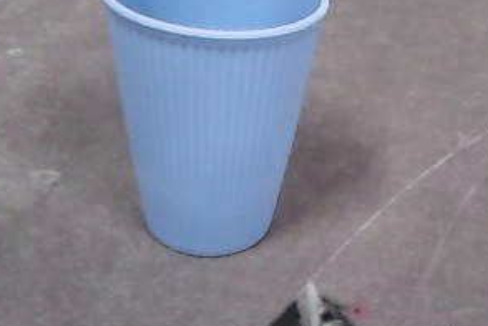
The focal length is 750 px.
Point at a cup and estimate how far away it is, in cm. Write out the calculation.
Pixel: (211, 137)
Opposite edges: (123, 115), (305, 80)
Apparent size = √((305 - 123)² + (115 - 80)²) = 185 px
True size ≈ 7.0 cm
Depth = focal length · true size / apparent size = 750 · 7.0 / 185 = 28.4 cm
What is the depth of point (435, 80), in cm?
46.9
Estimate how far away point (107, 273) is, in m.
0.298
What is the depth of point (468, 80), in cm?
47.4
